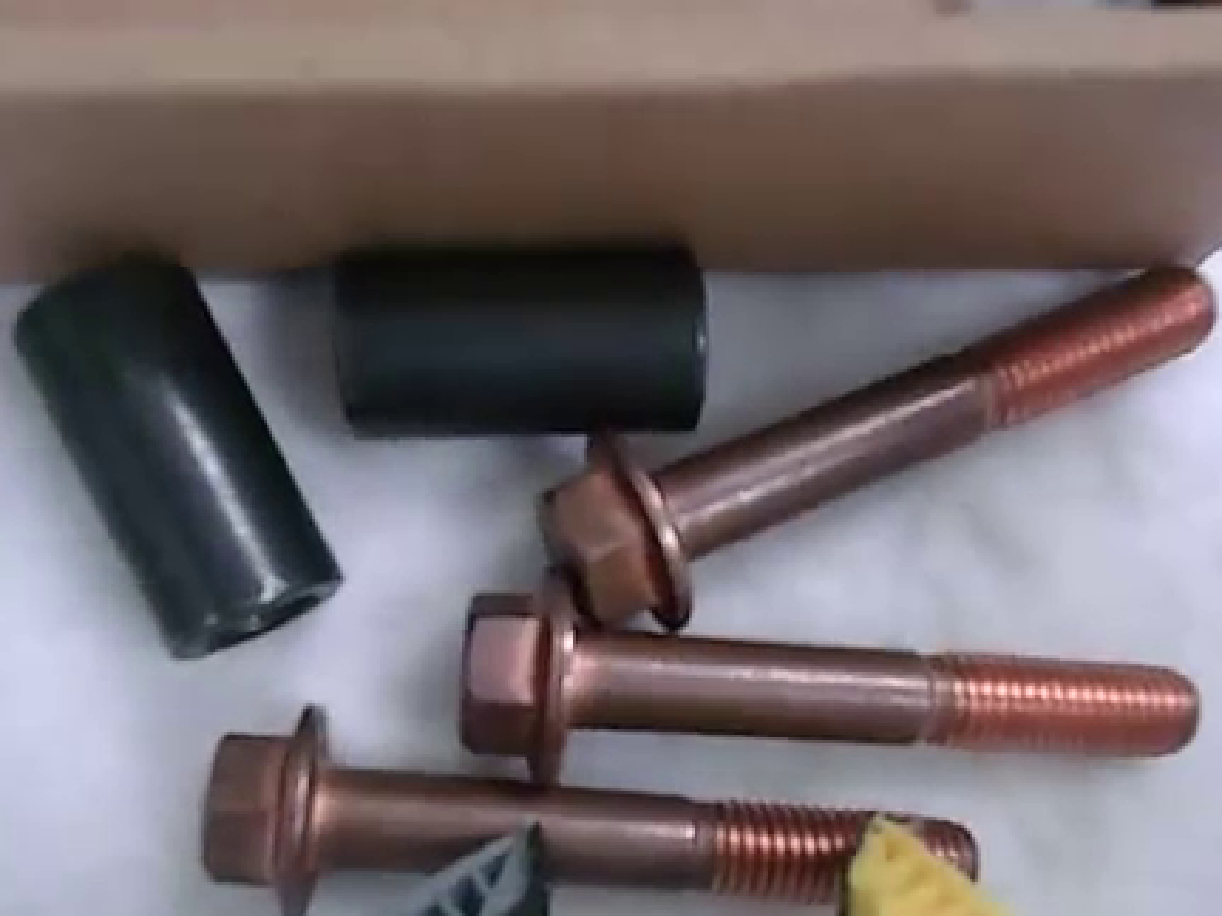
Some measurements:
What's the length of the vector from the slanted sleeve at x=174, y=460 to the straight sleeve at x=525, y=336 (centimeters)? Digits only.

4.6

